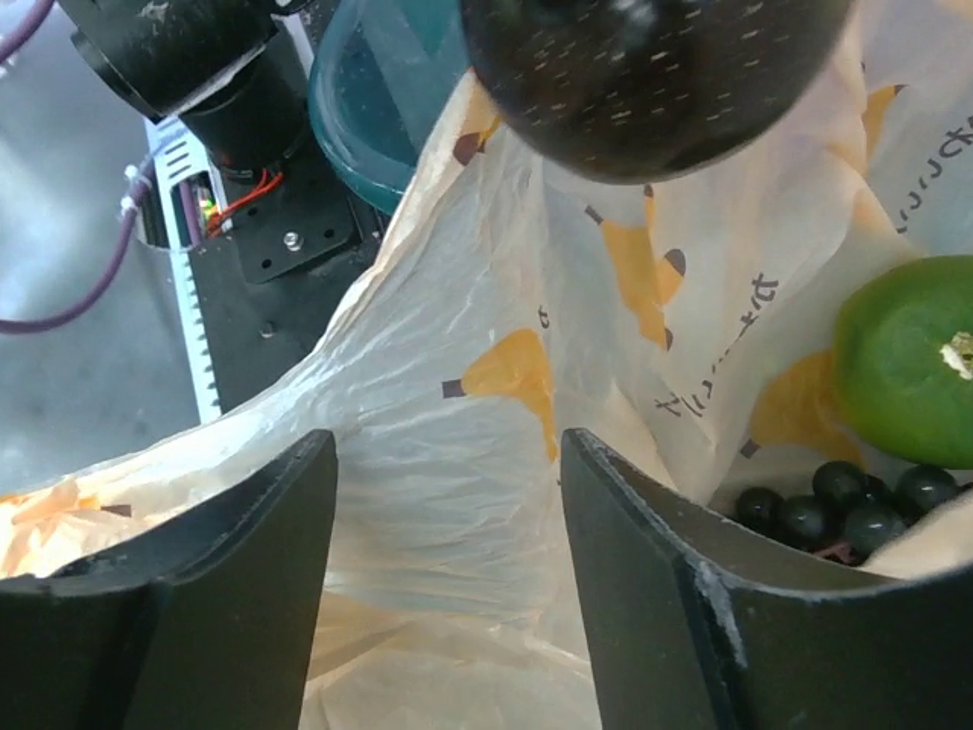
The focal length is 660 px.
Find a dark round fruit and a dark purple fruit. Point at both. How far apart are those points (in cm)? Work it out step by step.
Dark round fruit: at (876, 525), depth ≈ 22.4 cm
Dark purple fruit: at (839, 482), depth ≈ 24.0 cm
Offset in the image plane ≈ 1.3 cm
Depth offset = 24.0 − 22.4 = 1.6 cm
Distance = √(offset in the image plane² + depth offset²) = √(1.3² + 1.6²) = 2.1 cm
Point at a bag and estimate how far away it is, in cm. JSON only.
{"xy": [499, 311], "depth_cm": 14.6}
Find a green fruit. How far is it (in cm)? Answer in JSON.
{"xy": [961, 345], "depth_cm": 19.5}
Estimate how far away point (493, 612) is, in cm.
15.8
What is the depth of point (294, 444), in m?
0.13
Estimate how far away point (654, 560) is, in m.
0.08
